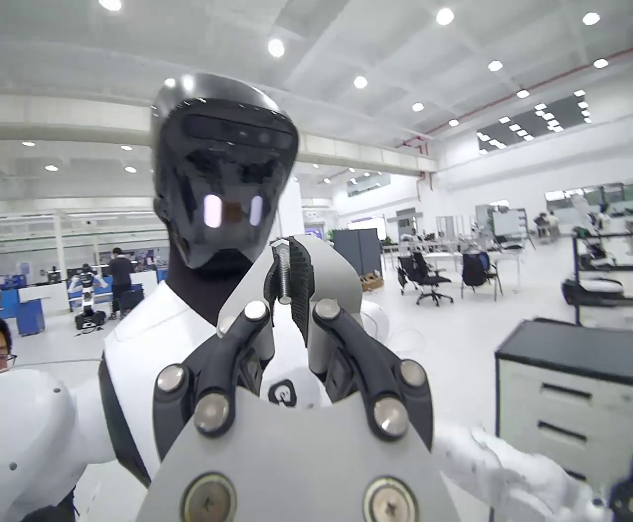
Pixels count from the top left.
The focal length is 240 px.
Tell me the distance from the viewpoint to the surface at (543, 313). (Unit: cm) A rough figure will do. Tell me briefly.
Along the camera's viewing axis, the surface at (543, 313) is 263cm out.
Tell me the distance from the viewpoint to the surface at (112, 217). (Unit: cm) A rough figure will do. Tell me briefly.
Along the camera's viewing axis, the surface at (112, 217) is 535cm out.
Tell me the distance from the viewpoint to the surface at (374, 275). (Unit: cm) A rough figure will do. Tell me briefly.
Along the camera's viewing axis, the surface at (374, 275) is 407cm out.
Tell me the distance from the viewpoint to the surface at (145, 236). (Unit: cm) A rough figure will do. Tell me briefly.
Along the camera's viewing axis, the surface at (145, 236) is 554cm out.
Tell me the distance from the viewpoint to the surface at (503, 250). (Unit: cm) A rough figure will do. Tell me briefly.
Along the camera's viewing axis, the surface at (503, 250) is 382cm out.
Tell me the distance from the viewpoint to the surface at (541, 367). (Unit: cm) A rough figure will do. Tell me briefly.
Along the camera's viewing axis, the surface at (541, 367) is 60cm out.
